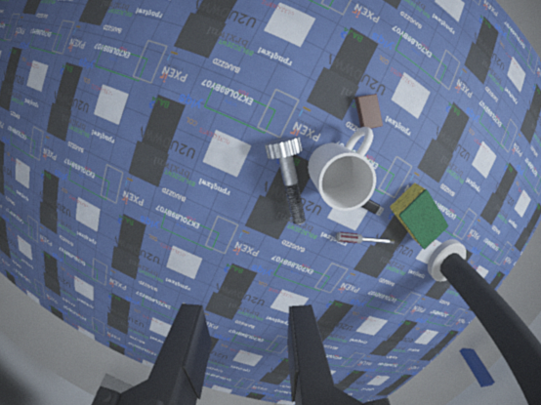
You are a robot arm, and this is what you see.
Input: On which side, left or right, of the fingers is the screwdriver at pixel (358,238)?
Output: That's right.
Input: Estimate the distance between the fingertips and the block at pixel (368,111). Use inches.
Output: 12.5 in in a straight line.
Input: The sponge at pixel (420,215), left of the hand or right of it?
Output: Right, judging by the image.
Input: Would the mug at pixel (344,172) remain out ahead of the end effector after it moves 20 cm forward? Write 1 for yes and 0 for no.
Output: 1
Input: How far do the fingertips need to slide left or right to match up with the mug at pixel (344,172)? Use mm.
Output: About 121 mm right, I think.
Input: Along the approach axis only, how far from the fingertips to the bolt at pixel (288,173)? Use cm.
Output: That'd be 25.2 cm.
